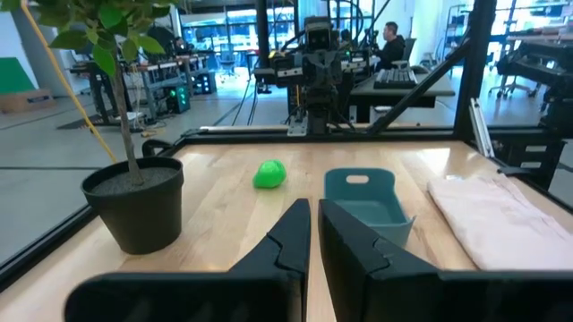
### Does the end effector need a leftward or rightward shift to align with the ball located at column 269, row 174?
left

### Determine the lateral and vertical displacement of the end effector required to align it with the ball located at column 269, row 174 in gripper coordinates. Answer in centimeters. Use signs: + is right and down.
(-4.4, 13.5)

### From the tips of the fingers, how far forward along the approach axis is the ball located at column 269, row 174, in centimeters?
37.4

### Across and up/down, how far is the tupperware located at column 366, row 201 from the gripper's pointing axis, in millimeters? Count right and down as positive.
(109, 153)

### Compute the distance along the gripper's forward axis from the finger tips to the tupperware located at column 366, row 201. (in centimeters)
30.7

